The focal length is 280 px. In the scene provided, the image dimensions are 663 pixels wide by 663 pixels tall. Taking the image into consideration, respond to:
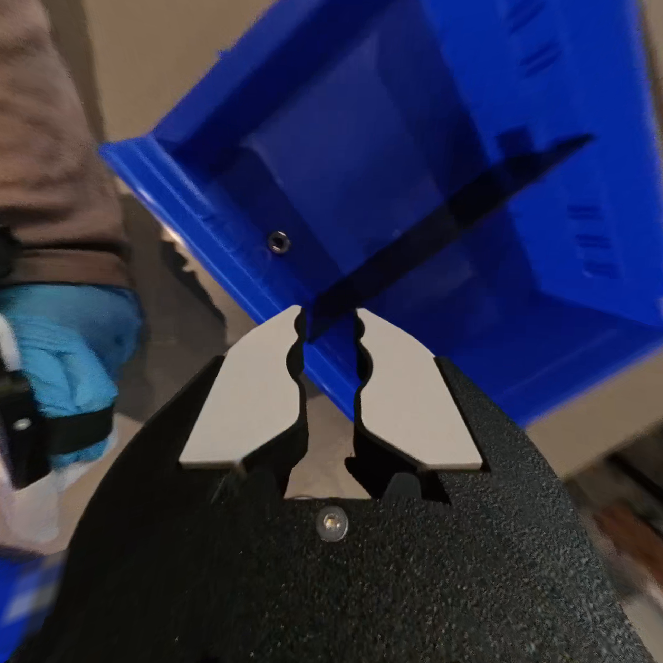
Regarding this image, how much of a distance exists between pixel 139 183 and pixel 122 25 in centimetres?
14.2

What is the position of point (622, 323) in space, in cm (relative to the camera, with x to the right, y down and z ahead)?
(21.7, -0.6, 20.7)

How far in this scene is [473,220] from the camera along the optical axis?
0.164 meters

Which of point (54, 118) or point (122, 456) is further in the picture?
point (54, 118)

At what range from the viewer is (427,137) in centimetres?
21.1

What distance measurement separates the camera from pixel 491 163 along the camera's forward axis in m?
0.220

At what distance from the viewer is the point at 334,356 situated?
21.6 cm

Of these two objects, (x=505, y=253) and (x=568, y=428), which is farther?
(x=568, y=428)

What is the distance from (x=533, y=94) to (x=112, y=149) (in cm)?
22.6

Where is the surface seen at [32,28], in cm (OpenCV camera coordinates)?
(-17.4, -17.6, 16.1)

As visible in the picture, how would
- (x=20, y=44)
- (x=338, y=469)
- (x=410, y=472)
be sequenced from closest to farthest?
(x=410, y=472)
(x=20, y=44)
(x=338, y=469)

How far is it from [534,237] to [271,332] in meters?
0.247

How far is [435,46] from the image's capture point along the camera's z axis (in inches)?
7.49

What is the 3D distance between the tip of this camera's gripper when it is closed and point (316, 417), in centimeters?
20.5

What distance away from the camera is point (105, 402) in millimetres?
170

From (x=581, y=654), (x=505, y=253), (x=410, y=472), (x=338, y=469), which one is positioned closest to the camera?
(x=581, y=654)

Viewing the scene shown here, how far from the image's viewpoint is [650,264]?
0.169 meters

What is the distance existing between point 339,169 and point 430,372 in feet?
0.623

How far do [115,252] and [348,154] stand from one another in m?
0.196

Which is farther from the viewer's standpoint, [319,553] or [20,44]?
[20,44]

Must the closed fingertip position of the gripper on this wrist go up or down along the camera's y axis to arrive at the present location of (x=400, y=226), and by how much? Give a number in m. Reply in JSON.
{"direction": "up", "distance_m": 0.079}

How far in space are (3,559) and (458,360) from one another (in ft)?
2.065

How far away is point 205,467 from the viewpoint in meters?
0.061

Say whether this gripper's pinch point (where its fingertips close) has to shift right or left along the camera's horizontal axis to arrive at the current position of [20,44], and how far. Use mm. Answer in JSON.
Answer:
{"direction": "left", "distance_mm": 175}

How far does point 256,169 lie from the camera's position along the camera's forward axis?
21.1 cm

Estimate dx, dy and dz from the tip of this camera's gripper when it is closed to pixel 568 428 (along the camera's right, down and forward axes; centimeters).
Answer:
(30.4, 13.4, 21.3)

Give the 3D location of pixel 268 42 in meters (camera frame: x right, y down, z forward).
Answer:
(-0.034, -0.153, 0.147)
